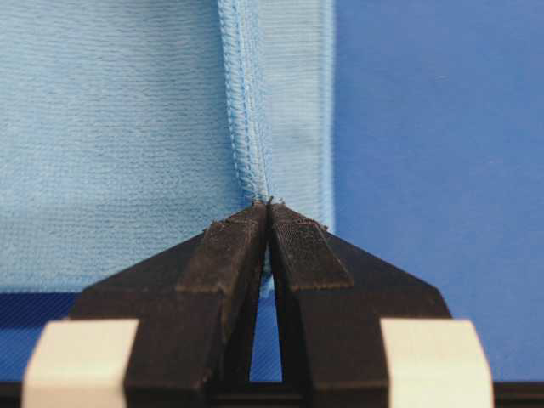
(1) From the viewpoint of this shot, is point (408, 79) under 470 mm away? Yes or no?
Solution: Yes.
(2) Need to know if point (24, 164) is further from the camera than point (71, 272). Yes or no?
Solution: Yes.
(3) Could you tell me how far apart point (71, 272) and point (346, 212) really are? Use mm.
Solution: 118 mm.
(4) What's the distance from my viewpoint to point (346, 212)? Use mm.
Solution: 200 mm.
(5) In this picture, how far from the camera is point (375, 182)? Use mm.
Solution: 203 mm.
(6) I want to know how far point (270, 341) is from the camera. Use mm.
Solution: 186 mm.
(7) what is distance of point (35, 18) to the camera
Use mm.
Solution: 190 mm.
